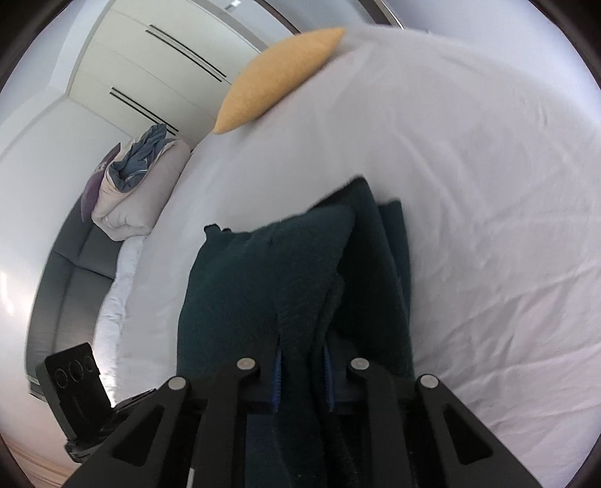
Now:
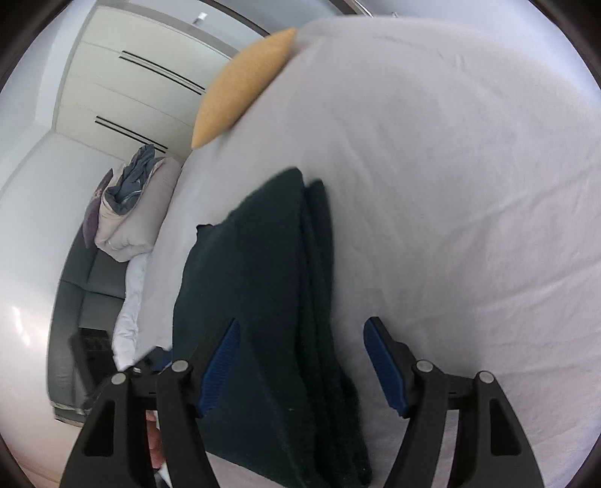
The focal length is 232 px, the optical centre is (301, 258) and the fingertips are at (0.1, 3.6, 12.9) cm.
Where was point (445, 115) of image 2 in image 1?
[536, 166]
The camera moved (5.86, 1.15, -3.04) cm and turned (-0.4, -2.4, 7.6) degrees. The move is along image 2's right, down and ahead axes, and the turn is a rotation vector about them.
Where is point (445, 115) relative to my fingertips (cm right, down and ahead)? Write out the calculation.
In image 1: (536, 166)
Lens distortion: too large to triangulate
Depth ≈ 11.1 cm
Right of the camera ≈ 9.8 cm
Down from the camera ≈ -9.8 cm
Offset = (right, down, depth) - fingertips = (9.8, -9.8, 11.1) - (0.1, 3.6, 12.9) = (9.7, -13.4, -1.8) cm
Would closing now pinch that exact spot? no
